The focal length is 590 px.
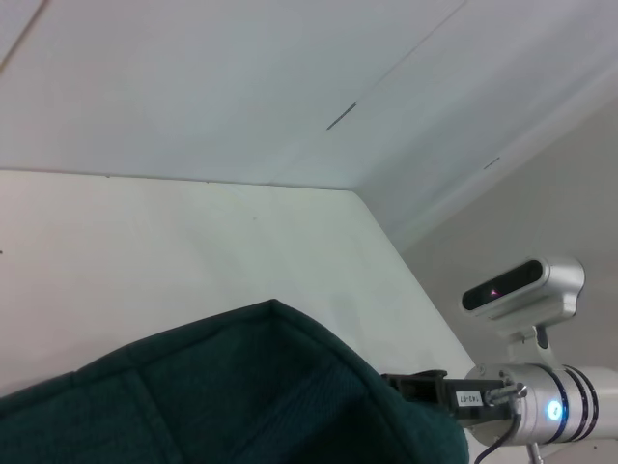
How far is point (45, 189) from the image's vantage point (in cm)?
43.9

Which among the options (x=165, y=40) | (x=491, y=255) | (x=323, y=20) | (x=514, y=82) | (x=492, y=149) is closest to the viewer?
(x=165, y=40)

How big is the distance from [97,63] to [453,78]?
473 millimetres

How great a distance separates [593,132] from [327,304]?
3.267 feet

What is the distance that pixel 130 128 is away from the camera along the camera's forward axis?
458mm

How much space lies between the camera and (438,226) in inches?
59.81

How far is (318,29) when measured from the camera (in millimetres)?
476

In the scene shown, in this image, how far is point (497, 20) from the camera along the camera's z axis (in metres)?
0.64

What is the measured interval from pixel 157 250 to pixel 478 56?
44.9 cm

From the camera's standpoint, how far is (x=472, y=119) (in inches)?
35.71

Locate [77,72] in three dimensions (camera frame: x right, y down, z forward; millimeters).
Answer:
(-143, -103, 376)

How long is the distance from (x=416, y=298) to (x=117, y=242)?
0.50 m

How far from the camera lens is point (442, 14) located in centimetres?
56.1

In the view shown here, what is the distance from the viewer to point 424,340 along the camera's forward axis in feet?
2.57

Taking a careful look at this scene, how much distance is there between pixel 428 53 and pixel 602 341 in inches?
42.34

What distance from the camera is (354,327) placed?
0.66m

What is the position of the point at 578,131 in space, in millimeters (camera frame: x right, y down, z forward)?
(633, -237, 1365)

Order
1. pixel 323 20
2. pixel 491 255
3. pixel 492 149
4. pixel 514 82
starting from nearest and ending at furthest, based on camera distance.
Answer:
pixel 323 20
pixel 514 82
pixel 492 149
pixel 491 255

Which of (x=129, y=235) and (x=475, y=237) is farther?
(x=475, y=237)

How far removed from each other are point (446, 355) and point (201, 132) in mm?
479

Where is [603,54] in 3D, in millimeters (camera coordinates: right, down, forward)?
(489, -293, 965)

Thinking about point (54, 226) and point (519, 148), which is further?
point (519, 148)

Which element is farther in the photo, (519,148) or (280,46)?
(519,148)
